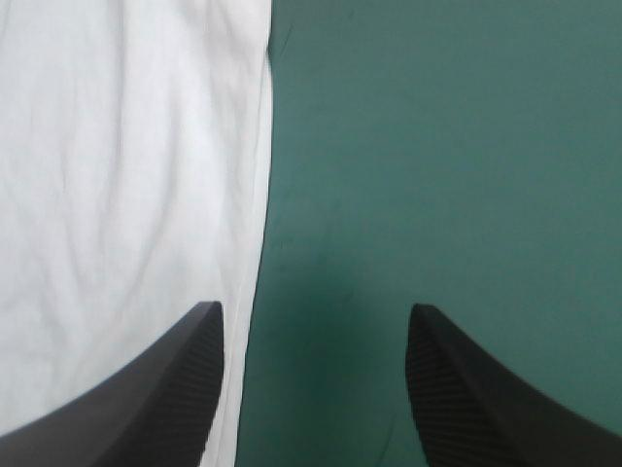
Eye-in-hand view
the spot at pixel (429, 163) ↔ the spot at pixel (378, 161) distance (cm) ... 3
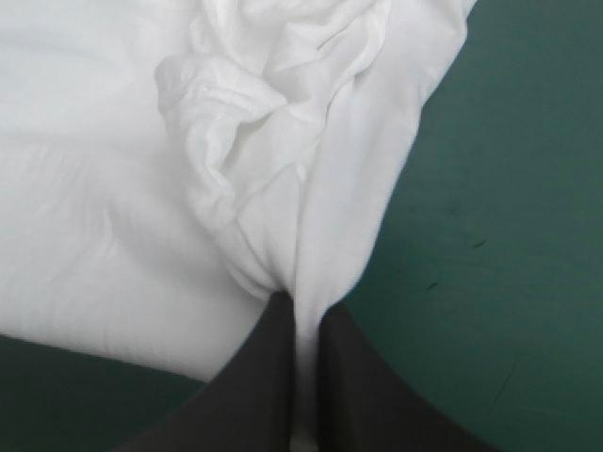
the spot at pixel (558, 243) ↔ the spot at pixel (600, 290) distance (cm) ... 3
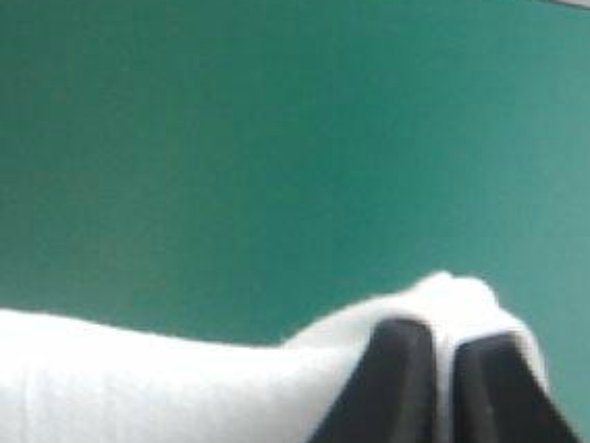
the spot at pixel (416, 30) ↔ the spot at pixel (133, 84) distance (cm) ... 19
